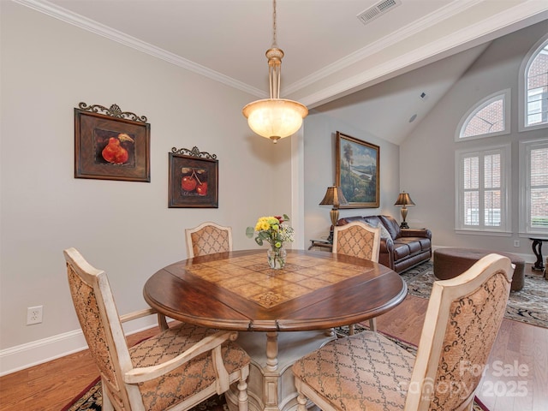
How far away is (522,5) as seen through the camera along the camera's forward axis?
1.68 m

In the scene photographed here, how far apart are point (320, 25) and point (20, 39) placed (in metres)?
2.34

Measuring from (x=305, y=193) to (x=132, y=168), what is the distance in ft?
7.66

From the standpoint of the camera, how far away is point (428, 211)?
5941mm

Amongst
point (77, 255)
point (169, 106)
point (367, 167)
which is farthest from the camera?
point (367, 167)

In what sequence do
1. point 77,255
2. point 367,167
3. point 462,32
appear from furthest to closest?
point 367,167 → point 462,32 → point 77,255

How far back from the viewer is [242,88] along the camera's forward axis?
3.25 metres

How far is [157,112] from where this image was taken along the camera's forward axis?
8.37ft

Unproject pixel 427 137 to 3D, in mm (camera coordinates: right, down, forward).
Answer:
(3614, -1601, 5926)

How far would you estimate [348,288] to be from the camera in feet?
4.11

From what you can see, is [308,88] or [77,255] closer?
[77,255]

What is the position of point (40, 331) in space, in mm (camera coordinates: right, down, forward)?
(-1793, 970, 1937)

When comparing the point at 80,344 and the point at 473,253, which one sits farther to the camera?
the point at 473,253

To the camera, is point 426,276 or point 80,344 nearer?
point 80,344

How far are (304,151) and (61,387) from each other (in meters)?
3.44

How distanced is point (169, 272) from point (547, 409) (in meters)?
2.33

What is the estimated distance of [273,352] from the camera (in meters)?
1.19

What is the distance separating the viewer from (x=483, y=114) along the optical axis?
207 inches

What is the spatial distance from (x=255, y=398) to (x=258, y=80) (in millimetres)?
3160

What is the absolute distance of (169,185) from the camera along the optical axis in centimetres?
261

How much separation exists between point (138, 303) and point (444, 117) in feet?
22.1

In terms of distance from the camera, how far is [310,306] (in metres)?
1.04

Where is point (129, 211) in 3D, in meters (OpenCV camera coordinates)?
(-1.35, 0.06, 2.36)
